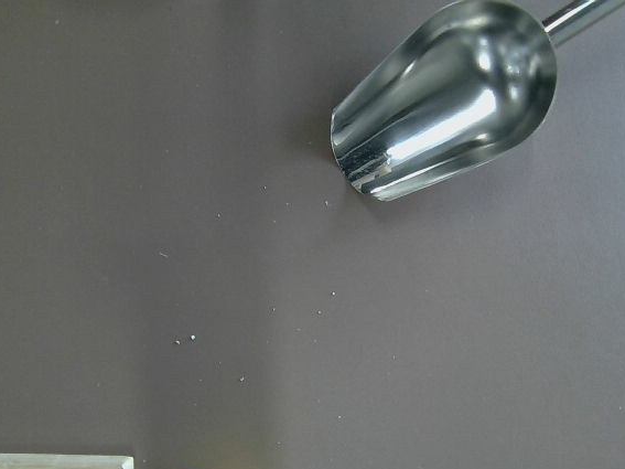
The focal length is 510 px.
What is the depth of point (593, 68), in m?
0.353
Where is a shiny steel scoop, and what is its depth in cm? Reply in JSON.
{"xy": [444, 100], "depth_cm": 32.3}
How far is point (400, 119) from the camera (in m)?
0.326
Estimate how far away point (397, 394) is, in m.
0.358
